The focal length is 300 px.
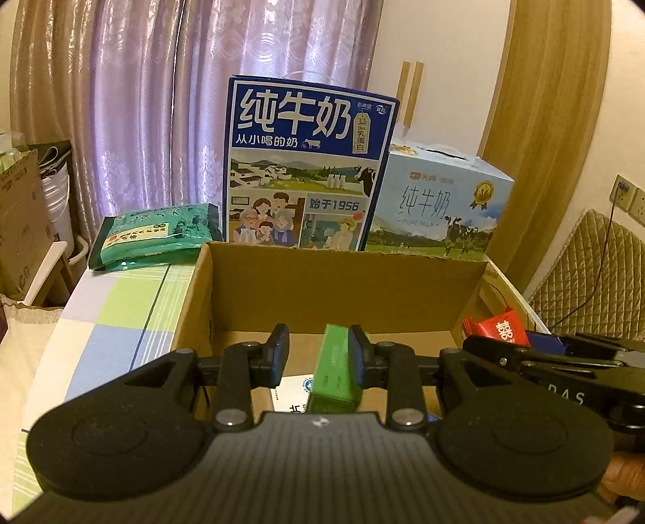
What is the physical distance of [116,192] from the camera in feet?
3.89

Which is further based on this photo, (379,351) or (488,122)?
(488,122)

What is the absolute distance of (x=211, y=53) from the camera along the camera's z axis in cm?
97.2

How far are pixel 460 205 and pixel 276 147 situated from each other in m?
0.32

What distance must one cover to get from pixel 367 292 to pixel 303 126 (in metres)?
0.22

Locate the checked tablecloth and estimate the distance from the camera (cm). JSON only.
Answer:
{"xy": [120, 315], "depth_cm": 33.0}

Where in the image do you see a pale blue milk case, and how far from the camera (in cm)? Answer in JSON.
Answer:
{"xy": [439, 210], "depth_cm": 47.2}

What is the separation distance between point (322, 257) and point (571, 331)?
877 mm

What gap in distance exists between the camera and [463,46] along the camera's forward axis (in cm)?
56.3

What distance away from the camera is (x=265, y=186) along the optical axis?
0.40 meters

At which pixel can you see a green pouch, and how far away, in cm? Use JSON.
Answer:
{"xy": [157, 233], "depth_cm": 40.5}

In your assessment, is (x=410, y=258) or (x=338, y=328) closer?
(x=338, y=328)

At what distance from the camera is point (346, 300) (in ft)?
1.11

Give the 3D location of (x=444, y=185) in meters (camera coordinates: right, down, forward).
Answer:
(0.200, -0.117, 0.446)

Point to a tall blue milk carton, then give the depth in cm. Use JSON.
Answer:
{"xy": [306, 161], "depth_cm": 38.9}

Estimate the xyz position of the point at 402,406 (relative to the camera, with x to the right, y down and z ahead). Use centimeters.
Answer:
(2.0, 3.6, 6.5)

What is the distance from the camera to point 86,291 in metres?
0.34

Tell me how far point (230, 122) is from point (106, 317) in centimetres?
30.1

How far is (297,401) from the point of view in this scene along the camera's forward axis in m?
0.27

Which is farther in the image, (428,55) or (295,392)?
(428,55)

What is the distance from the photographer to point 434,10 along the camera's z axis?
2.081 ft

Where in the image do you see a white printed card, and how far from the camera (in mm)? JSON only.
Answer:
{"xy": [292, 393], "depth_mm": 274}
